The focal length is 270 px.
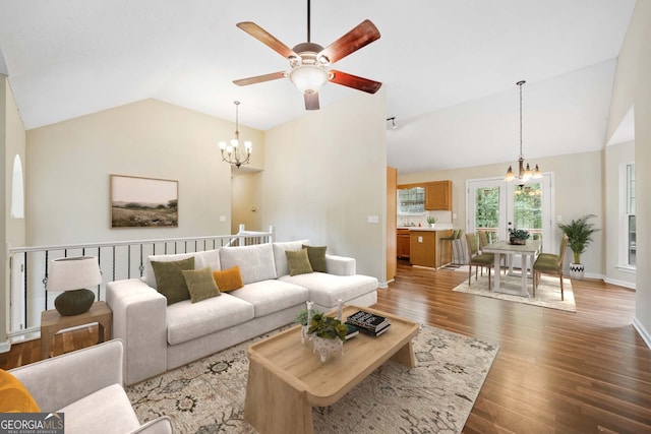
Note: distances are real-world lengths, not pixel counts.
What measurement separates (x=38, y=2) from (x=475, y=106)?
586 cm

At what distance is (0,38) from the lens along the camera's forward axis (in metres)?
1.88

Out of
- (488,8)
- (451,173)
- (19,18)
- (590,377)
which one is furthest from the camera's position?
(451,173)

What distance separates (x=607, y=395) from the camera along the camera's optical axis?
1.87m

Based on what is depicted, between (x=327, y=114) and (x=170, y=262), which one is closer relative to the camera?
(x=170, y=262)

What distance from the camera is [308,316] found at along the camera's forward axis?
177cm

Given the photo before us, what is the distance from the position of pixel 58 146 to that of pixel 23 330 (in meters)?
2.93

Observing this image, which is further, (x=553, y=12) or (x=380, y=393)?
(x=553, y=12)

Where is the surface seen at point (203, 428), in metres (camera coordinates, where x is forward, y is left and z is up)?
(1.58, 0.72, -1.25)

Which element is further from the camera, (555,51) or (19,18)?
(555,51)

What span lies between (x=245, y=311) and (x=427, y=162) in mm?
6272

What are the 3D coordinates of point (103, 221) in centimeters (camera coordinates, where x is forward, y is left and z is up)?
(457, 380, -7)

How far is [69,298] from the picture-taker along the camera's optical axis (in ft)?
6.81

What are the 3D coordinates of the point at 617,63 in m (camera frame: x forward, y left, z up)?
(3.64, -3.98, 2.09)

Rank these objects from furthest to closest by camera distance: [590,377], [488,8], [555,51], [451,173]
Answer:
[451,173], [555,51], [488,8], [590,377]

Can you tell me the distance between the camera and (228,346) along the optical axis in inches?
96.5

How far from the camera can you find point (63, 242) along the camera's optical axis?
4203 millimetres

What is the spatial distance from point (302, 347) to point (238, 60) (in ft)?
12.2

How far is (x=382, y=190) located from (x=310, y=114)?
7.90 ft

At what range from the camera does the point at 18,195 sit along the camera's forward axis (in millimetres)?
3652

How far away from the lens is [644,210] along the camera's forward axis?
8.96 ft

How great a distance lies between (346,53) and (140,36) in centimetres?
205

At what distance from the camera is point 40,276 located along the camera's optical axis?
4039 millimetres
